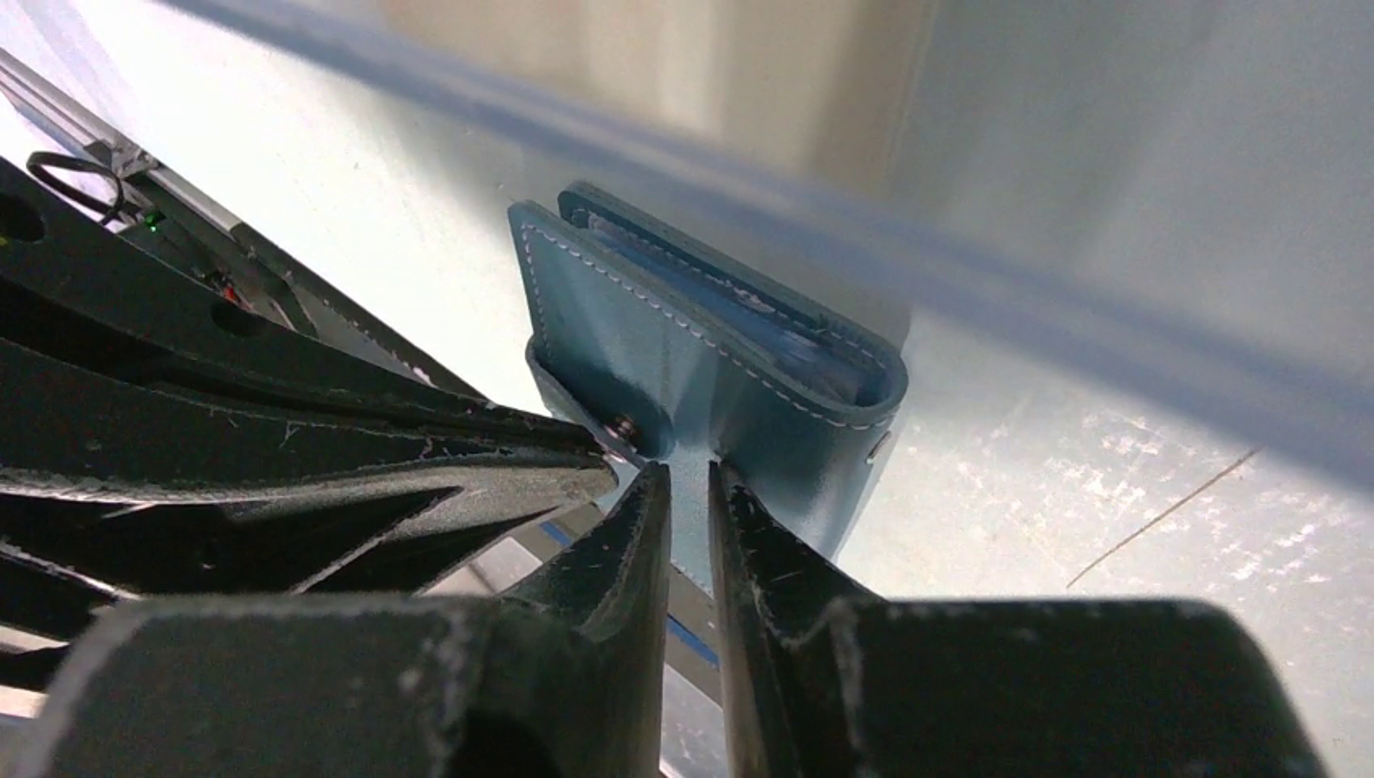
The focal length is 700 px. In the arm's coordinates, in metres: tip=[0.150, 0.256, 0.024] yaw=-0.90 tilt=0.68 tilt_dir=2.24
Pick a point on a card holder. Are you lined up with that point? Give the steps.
Card holder: pixel (689, 357)
Spot straight below the gripper: (733, 427)
Offset right in the picture ≈ 0.000 m
Offset up in the picture ≈ 0.035 m
Picture right, in the arm's axes = (cos(yaw), sin(yaw)) = (cos(-0.90), sin(-0.90)) = (0.622, -0.783)
Picture up, in the arm's axes = (-sin(yaw), cos(yaw)) = (0.783, 0.622)
Move = offset right · picture right + offset up · picture up = 0.000 · (0.622, -0.783) + 0.035 · (0.783, 0.622) = (0.027, 0.022) m
Target = tip + move = (0.150, 0.256) + (0.027, 0.022) = (0.177, 0.278) m
Distance to move = √(0.027² + 0.022²) = 0.035 m
Lined up (within 0.02 m)? 0.035 ≥ 0.02, so no
